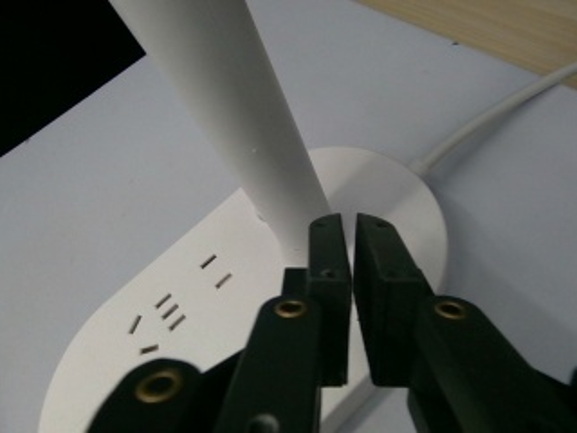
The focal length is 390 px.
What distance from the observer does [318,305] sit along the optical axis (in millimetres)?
68

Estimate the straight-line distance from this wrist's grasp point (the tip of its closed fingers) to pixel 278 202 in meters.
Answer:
0.020

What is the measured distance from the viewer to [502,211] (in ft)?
0.560

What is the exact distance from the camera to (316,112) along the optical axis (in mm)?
240

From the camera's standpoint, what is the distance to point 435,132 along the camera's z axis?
8.05 inches

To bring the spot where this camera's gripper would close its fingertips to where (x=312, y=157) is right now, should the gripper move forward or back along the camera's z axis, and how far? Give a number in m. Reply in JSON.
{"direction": "forward", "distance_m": 0.069}

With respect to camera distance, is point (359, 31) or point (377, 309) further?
point (359, 31)

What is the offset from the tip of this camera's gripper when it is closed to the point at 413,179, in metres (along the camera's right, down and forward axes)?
(0.037, -0.022, 0.047)

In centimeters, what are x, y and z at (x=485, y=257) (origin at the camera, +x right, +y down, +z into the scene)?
(8.4, 1.7, 16.3)

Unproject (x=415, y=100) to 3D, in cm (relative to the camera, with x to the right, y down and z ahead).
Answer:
(7.3, -6.6, 22.0)

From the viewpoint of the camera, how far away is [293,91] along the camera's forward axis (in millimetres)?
257

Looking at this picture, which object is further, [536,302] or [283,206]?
[536,302]

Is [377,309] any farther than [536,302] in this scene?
No

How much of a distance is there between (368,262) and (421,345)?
2.2cm

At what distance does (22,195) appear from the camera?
0.943 ft

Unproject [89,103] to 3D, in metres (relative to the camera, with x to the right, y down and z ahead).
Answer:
(-0.161, -0.091, 0.324)

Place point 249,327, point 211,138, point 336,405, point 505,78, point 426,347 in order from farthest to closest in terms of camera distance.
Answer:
point 505,78 → point 249,327 → point 336,405 → point 211,138 → point 426,347

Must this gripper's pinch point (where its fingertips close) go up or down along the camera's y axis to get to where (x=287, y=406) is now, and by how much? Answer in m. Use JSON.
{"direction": "down", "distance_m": 0.017}

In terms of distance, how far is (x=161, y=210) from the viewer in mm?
236

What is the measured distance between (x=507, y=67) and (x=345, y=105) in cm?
9.2

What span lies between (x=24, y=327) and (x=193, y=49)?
0.710ft

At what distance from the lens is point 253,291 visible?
15.4 cm

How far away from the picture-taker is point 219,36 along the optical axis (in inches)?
2.94

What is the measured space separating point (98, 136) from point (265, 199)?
23.2 centimetres

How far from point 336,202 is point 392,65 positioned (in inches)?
4.91

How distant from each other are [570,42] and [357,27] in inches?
5.29

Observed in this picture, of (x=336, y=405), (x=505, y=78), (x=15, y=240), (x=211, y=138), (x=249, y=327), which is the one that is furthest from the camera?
(x=15, y=240)
